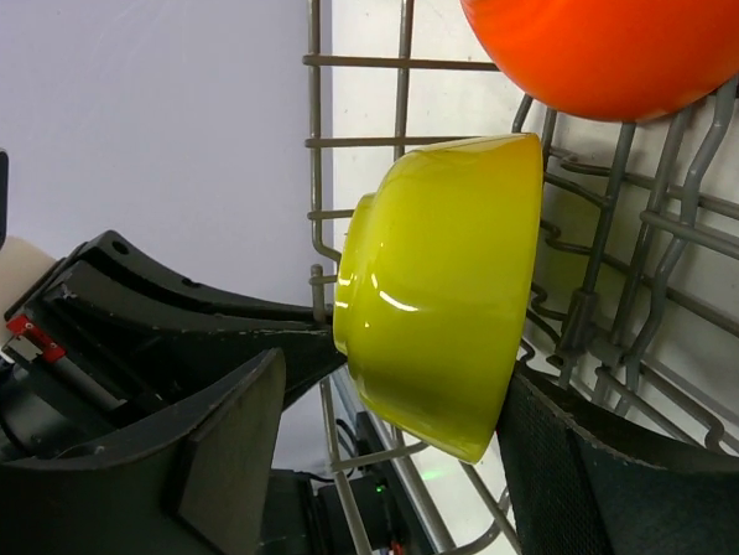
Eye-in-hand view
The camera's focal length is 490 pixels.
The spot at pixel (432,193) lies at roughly 132 mm from the camera.
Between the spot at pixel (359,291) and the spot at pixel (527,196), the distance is 51 mm.
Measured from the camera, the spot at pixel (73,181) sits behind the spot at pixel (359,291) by 379 mm.
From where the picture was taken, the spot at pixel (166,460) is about 74 mm away.
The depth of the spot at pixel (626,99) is 127 mm.
